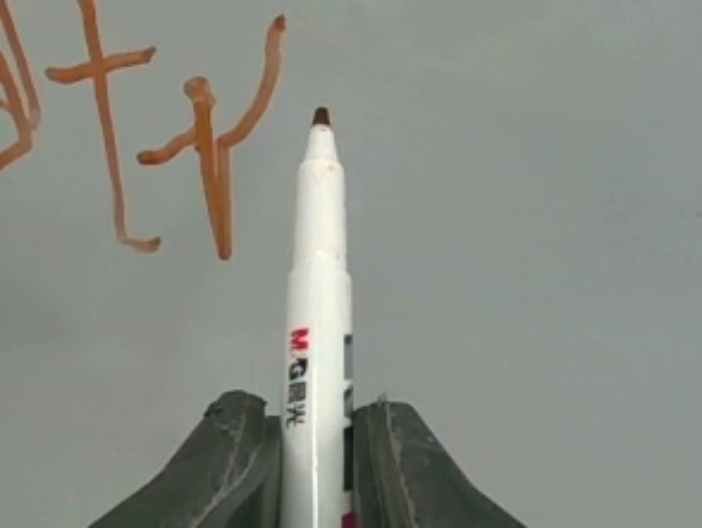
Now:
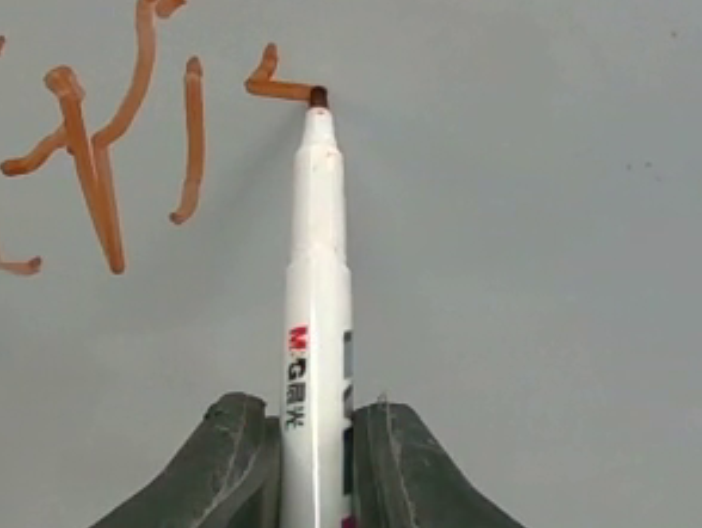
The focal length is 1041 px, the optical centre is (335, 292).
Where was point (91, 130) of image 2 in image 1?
[217, 132]
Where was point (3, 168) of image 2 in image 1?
[139, 157]
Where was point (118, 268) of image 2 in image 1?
[224, 254]
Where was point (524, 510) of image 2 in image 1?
[563, 522]
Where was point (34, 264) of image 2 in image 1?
[154, 243]
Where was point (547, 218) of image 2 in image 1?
[605, 252]
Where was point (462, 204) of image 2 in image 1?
[529, 230]
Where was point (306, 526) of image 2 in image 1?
moved
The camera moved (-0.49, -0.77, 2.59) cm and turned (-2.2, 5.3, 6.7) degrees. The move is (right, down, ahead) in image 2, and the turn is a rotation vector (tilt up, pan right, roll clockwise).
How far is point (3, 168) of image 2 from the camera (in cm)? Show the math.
In image 1: (139, 157)
Lens distortion: small
Without the rotation = (139, 157) rotated by (2.2, -5.3, -6.7) degrees = (19, 143)
Disparity in y = 143 - 168 = -25 px
Pixels from centre = 143 - 292 = -149 px
Depth = (focal length · move down - pixels from centre · move ahead) / disparity = (1041 · (-0.77) - (-149) · 2.59) / (-25) = (-801.57 - (-385.91)) / (-25) = -415.66 / (-25) = 16.6 cm
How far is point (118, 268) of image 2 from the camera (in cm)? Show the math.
In image 1: (224, 254)
Lens distortion: small
Without the rotation = (224, 254) rotated by (2.2, -5.3, -6.7) degrees = (119, 232)
Disparity in y = 232 - 268 = -36 px
Pixels from centre = 232 - 292 = -60 px
Depth = (focal length · move down - pixels from centre · move ahead) / disparity = (1041 · (-0.77) - (-60) · 2.59) / (-36) = (-801.57 - (-155.4)) / (-36) = -646.17 / (-36) = 17.9 cm
